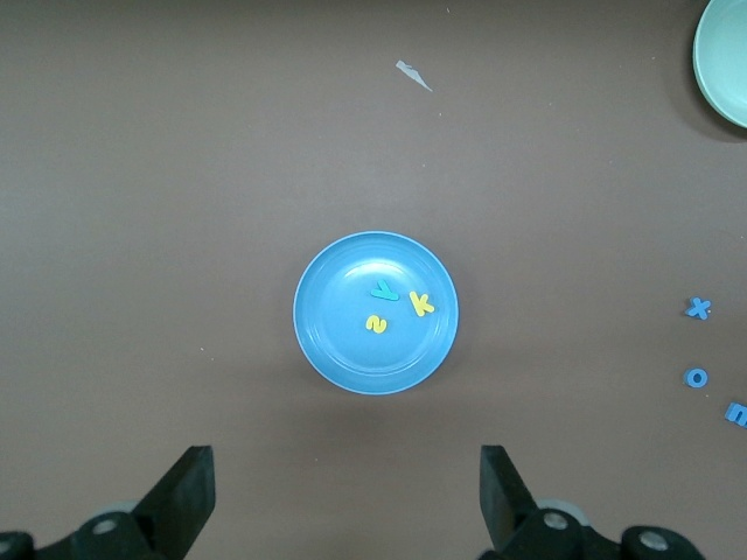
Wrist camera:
[INFO] object width the blue plate @ (375, 306): 0.195 m
[INFO] estimated 3D distance, the small white scrap @ (411, 72) to the blue plate @ (375, 306): 0.288 m
